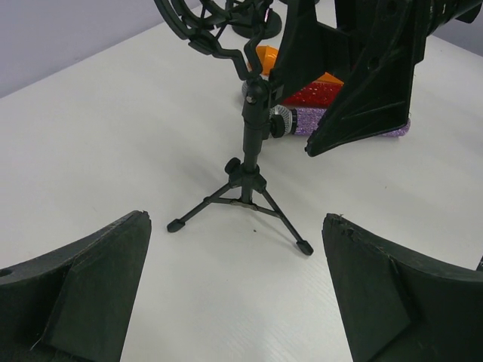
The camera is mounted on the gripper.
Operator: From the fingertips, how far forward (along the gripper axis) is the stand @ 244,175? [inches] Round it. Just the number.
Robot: 5
